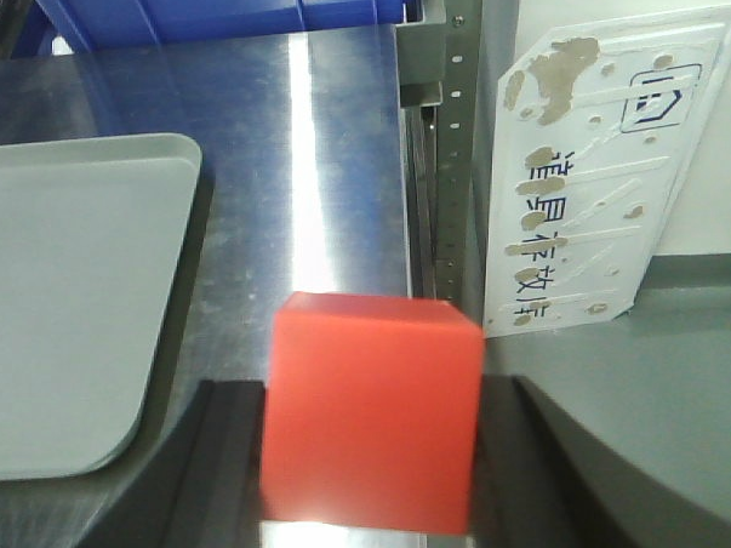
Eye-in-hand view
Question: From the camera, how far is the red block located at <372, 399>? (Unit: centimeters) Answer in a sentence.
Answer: That's 9.5 cm.

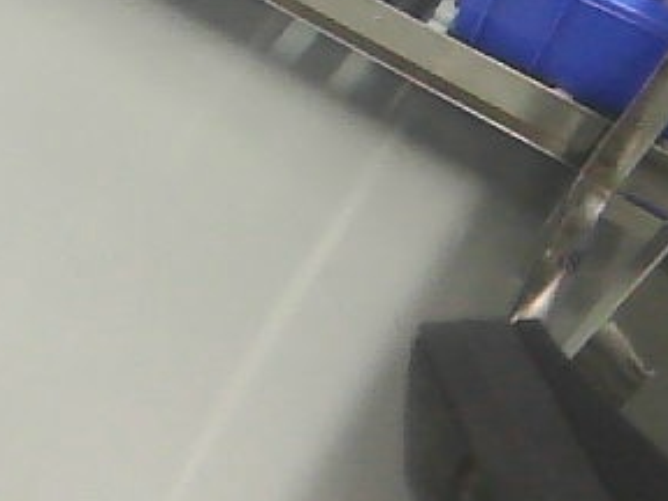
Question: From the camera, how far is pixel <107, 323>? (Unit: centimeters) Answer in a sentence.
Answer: That's 116.0 cm.

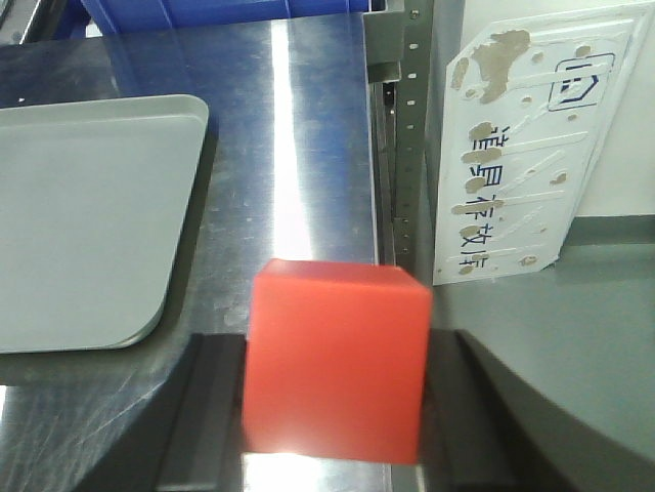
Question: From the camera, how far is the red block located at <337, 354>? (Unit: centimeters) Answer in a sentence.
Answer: That's 9.4 cm.

